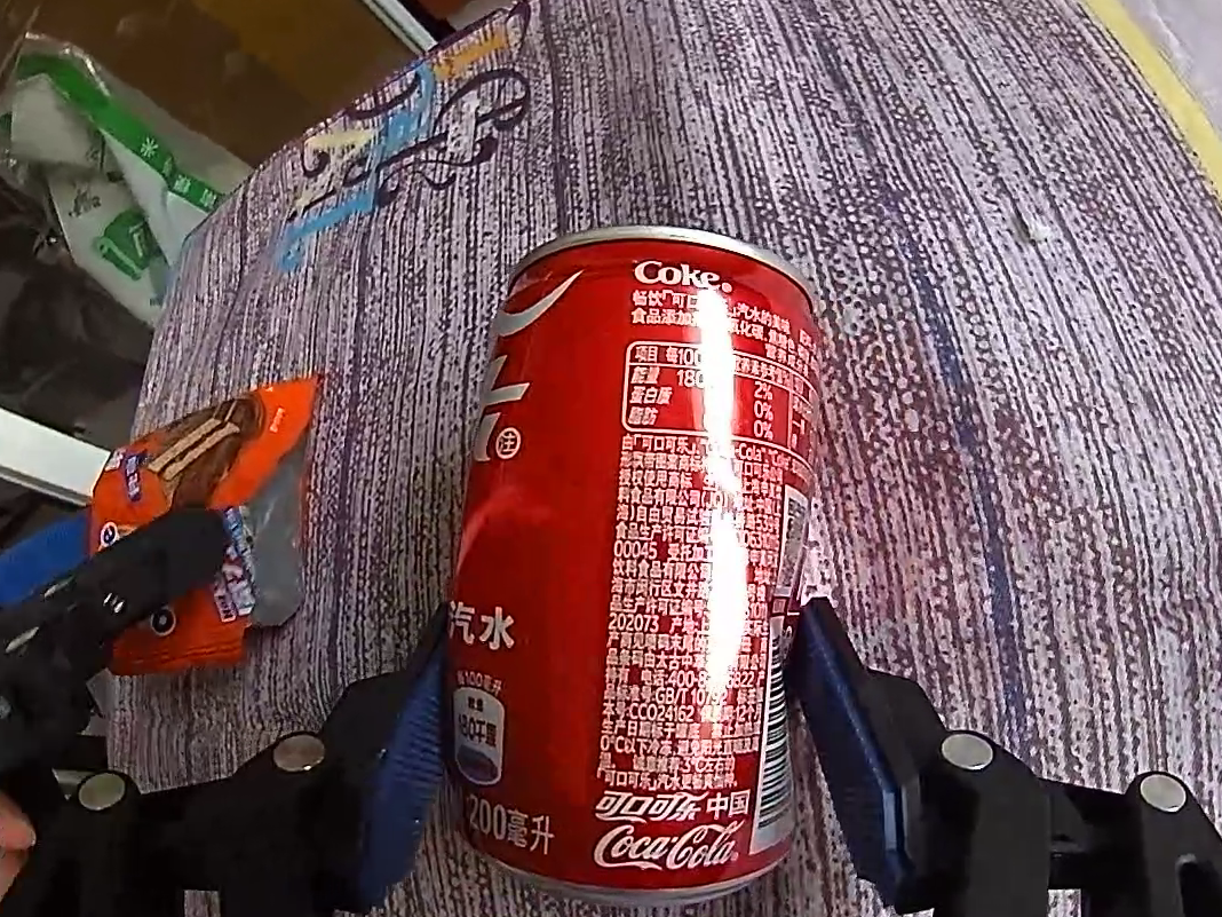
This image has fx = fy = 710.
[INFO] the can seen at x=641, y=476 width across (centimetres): 5
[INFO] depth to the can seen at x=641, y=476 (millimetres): 101
